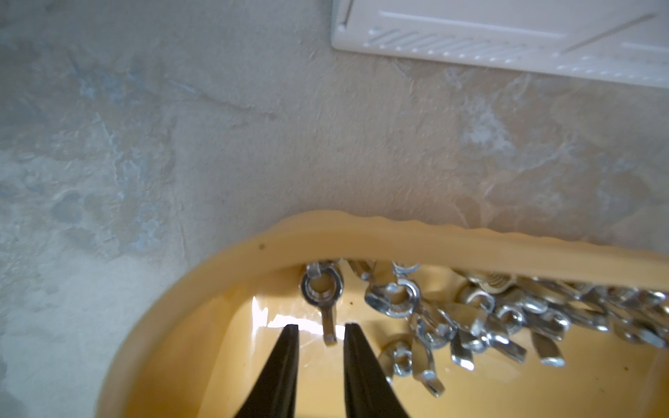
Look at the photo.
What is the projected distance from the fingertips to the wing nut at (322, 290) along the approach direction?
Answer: About 16 millimeters.
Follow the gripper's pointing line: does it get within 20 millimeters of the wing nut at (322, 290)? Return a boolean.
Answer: True
